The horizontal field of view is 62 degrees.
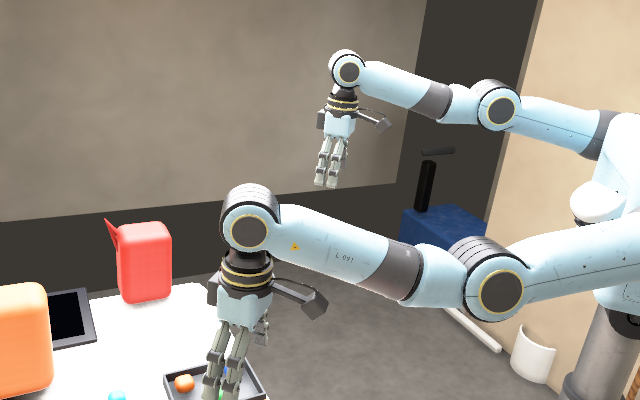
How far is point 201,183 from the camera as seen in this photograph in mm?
4271

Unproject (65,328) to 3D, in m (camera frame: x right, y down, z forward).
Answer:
(-0.604, 0.305, 1.259)

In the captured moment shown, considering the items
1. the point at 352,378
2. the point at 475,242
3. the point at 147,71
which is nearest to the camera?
the point at 475,242

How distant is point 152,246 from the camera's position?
1342 mm

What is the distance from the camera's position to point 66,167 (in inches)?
147.15

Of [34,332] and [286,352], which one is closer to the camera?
[34,332]

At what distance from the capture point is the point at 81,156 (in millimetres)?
3756

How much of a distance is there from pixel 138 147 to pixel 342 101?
3.20 metres

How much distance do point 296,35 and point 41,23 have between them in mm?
1779

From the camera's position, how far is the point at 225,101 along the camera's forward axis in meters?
4.10

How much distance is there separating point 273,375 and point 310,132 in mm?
2457

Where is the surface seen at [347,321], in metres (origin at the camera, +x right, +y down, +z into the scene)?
(0.158, 0.697, 3.042)

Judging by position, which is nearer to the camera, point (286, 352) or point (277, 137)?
point (286, 352)

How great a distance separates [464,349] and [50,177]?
116.65 inches

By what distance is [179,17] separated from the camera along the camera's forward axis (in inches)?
145.70

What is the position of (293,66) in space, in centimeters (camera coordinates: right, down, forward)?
(-21.2, -106.9, 424.9)

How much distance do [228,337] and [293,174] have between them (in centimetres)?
401.5

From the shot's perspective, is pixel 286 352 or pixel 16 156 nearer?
pixel 286 352

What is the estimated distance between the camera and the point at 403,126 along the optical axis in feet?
16.46

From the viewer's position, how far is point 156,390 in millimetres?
1130

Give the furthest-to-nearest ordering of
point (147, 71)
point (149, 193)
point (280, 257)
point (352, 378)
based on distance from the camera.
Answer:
point (149, 193) → point (147, 71) → point (352, 378) → point (280, 257)

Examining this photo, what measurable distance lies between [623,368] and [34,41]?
3.58 metres

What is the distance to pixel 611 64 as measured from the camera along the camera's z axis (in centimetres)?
225.0
